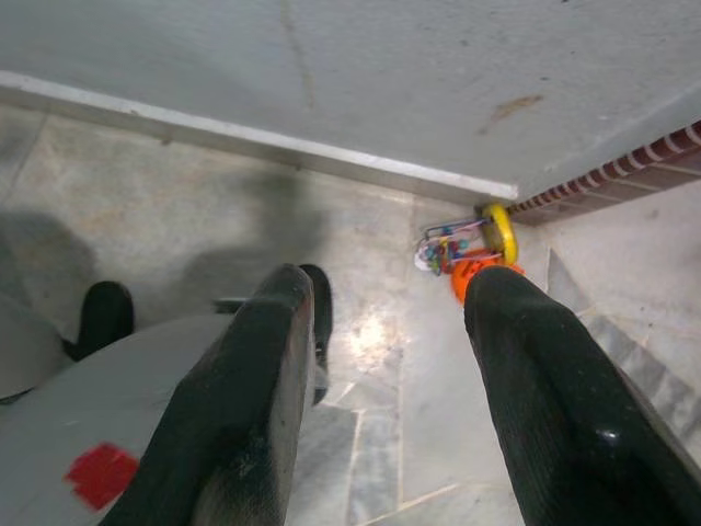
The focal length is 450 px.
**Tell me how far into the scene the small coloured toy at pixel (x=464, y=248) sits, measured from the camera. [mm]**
The camera is 617 mm from the small coloured toy at pixel (x=464, y=248).

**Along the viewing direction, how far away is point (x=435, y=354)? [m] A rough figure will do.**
0.63 m or so.

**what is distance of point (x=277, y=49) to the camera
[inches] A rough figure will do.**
Close to 13 in.

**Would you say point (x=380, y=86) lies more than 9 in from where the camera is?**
yes

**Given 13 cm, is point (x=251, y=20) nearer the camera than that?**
no

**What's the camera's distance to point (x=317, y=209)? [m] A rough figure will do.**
I'd estimate 0.63 m.

